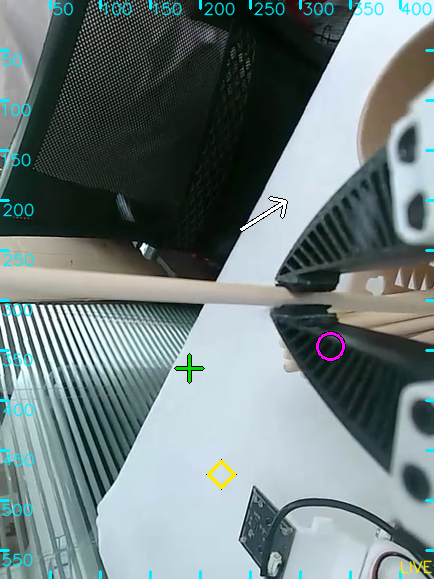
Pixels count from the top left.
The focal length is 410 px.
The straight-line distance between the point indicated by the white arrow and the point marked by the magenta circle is 324 mm.
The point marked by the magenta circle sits 103 mm from the camera.
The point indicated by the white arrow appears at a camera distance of 407 mm.
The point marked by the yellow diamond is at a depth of 447 mm.
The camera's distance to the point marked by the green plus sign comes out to 502 mm.
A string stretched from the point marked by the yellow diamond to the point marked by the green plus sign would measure 124 mm.
